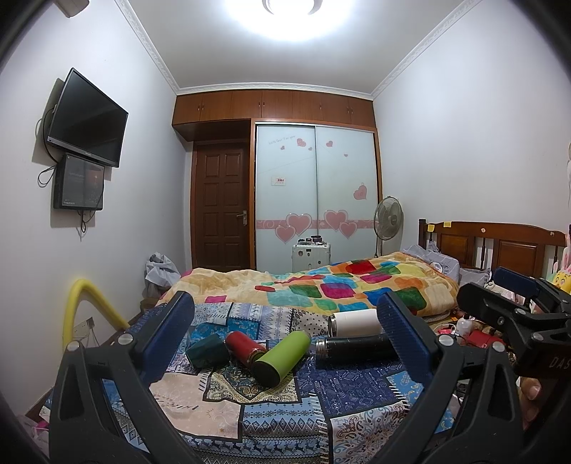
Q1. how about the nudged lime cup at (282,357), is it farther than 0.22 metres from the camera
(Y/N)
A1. Y

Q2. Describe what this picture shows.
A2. Black gripper jaws frame a bedroom where several coloured cylindrical objects lie on patterned fabric, with a bright blanket, a wardrobe and a brown door behind them.

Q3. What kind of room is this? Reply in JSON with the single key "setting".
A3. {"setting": "bedroom"}

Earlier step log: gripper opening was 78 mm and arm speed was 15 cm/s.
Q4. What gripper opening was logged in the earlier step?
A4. 78 mm

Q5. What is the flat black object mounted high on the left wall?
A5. A television

